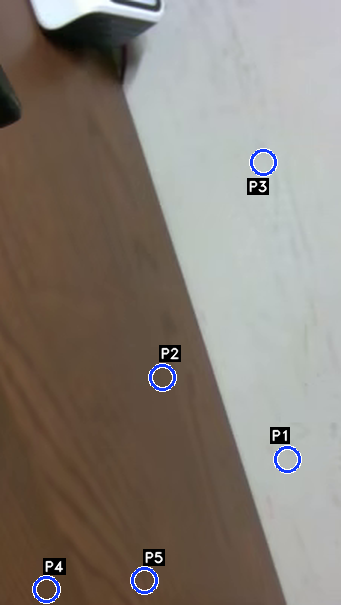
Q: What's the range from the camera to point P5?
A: 390 mm.
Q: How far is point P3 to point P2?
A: 267 mm.
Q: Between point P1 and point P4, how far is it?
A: 399 mm.
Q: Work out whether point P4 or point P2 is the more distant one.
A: Point P2.
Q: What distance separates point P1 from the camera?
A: 619 mm.
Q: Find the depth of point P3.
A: 575 mm.
